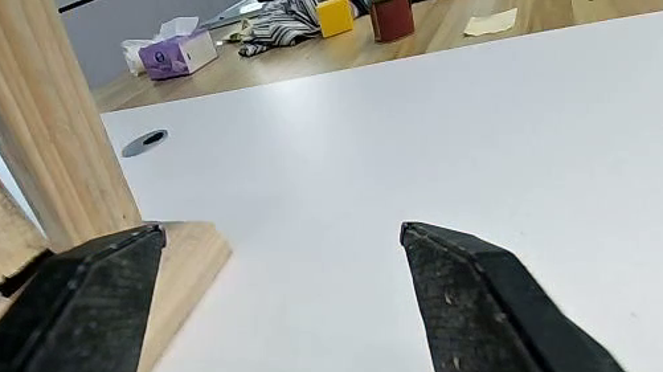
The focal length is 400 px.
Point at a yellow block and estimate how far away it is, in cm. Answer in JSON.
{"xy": [335, 11], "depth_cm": 64.1}
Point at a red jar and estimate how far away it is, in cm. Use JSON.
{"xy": [391, 7], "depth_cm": 50.2}
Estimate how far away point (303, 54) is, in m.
0.62
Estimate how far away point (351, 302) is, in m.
0.19
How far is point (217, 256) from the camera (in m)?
0.23
